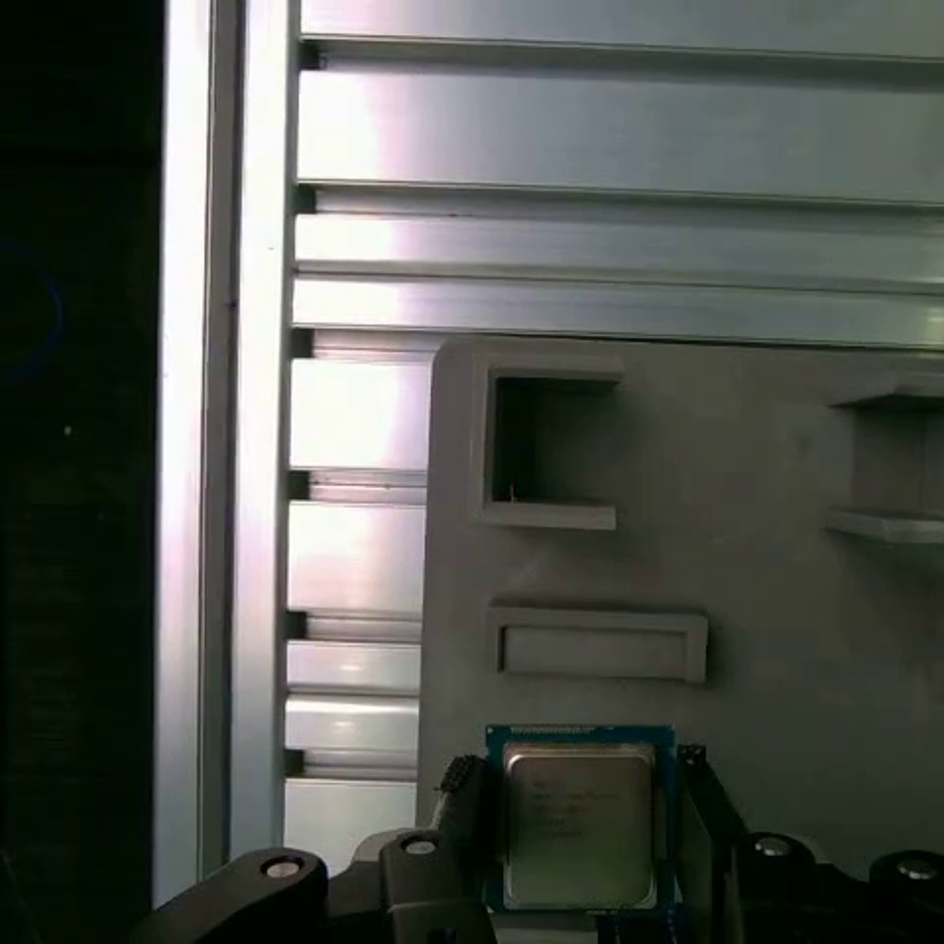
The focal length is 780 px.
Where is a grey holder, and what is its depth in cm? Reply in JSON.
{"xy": [939, 441], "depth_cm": 19.8}
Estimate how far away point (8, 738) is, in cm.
105.5
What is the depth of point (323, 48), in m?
0.216
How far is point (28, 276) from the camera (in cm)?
103.7
